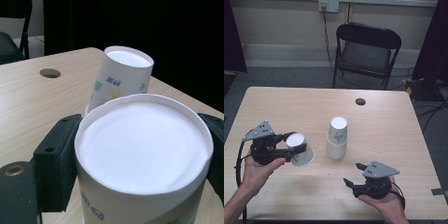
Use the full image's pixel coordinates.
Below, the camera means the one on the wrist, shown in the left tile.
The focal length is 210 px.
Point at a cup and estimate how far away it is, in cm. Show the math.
Position in the image: (143, 159)
Opposite edges: (76, 162), (209, 162)
Size in the image = 209 - 76 = 133 px
Real size ≈ 4.9 cm
Depth = focal length · real size / size in the image = 210 · 4.9 / 133 = 7.7 cm
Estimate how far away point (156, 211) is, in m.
0.07
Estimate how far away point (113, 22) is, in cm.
123.7
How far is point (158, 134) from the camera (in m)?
0.09
